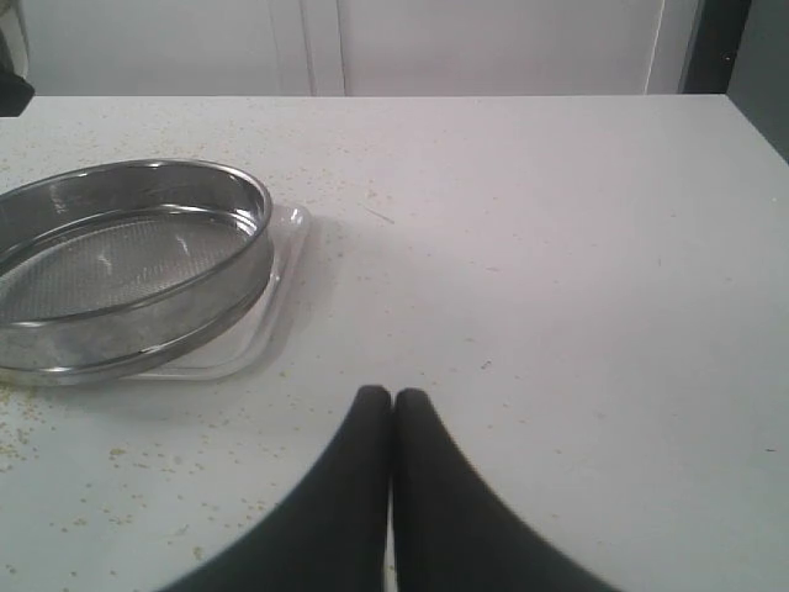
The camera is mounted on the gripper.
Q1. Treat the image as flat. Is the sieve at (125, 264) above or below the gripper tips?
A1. Above

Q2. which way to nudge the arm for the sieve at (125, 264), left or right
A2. Left

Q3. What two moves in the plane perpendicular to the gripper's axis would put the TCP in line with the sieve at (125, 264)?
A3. 192 mm left / 80 mm down

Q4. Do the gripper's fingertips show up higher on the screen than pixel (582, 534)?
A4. Yes

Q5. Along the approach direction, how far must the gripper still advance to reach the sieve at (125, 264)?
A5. About 322 mm

